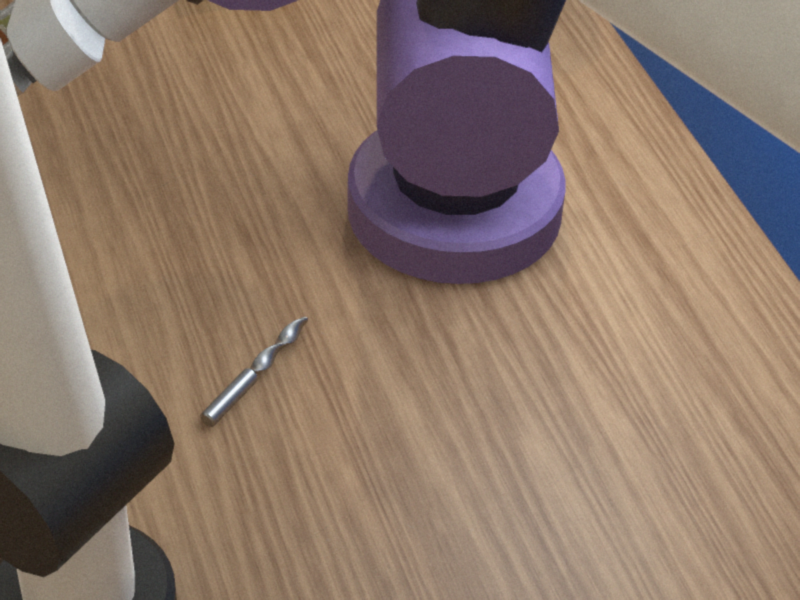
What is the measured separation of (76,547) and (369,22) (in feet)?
2.00

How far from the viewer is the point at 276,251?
1.12m

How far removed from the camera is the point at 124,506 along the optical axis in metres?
0.82

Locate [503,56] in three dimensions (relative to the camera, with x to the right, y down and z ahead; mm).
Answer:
(59, -138, 992)

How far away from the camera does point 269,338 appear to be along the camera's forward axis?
1.06 meters

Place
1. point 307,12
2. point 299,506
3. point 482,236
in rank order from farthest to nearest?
point 307,12, point 482,236, point 299,506

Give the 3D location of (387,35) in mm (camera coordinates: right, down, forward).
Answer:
(-7, -158, 1046)

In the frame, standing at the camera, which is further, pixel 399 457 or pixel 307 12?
pixel 307 12

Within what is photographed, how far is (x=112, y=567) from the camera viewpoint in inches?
33.20

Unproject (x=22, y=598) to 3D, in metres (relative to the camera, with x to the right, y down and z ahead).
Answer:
(-0.189, 0.150, 0.878)

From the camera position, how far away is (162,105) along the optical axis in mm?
1219

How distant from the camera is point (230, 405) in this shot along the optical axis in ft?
3.32

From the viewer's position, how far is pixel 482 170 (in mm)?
1046

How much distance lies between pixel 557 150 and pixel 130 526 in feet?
1.43

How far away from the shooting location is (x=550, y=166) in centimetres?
113.1

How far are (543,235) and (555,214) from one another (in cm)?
1.6

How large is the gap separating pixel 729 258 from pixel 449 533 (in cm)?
29.3

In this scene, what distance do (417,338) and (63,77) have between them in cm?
26.1

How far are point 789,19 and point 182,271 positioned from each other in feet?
2.34

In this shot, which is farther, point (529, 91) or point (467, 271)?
point (467, 271)

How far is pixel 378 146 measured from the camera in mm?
1140

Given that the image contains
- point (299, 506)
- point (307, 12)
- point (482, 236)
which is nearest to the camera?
point (299, 506)
